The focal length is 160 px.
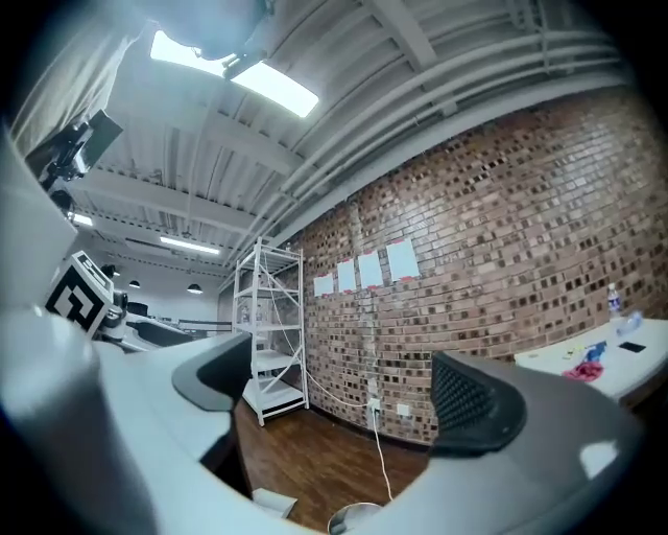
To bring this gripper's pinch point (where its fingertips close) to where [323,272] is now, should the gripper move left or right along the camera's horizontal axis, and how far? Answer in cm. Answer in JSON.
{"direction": "left", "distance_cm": 12.9}

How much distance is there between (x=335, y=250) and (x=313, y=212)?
77.0 centimetres

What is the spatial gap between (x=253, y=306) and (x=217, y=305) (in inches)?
183.72

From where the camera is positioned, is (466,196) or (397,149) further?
(397,149)

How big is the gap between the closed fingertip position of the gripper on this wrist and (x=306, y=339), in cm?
184.0

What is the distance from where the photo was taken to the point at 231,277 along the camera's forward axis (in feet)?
14.57

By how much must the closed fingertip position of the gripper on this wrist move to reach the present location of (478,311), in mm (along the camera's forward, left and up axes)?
(606, -843, -237)

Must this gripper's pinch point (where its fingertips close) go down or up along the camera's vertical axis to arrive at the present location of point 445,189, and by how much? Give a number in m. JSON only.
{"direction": "up", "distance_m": 0.587}

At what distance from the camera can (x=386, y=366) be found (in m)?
1.03

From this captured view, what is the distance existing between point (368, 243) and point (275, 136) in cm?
157.9

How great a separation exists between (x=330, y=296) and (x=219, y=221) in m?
2.23

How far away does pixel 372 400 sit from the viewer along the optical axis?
101.4 cm

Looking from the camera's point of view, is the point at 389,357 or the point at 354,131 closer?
the point at 389,357

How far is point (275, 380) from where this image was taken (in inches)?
51.67

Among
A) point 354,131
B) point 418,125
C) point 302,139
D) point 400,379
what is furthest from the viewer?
point 302,139

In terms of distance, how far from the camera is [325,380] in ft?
4.56

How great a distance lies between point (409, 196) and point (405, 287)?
72.8 cm

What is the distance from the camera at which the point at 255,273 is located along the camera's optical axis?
1511 millimetres

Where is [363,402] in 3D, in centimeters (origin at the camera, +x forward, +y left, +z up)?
(105.8, -23.8, -118.1)

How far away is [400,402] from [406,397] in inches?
2.82

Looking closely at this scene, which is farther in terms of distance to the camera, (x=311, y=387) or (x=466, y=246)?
(x=311, y=387)

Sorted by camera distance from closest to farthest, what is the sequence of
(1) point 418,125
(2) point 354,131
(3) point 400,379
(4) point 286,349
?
(3) point 400,379 → (1) point 418,125 → (2) point 354,131 → (4) point 286,349

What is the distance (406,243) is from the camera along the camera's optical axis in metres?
1.13

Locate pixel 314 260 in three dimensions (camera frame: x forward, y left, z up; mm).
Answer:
(1868, 246, 19)

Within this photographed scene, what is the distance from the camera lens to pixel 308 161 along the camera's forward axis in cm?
140.5

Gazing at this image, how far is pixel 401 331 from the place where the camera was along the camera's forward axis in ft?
3.36

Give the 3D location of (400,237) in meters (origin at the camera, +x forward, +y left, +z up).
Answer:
(1.172, -0.506, 0.191)
